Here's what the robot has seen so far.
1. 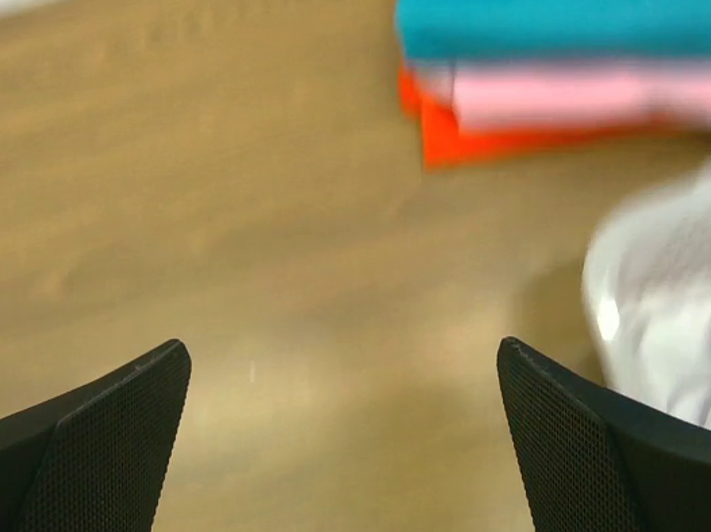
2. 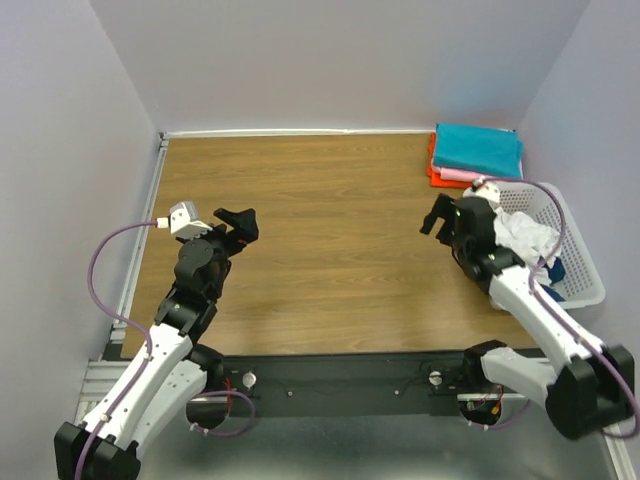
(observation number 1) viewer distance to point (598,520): 85 mm.
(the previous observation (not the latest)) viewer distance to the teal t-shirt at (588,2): 267 mm.
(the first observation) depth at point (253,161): 368 mm.
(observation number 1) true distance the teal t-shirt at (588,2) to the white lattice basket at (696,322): 172 mm.
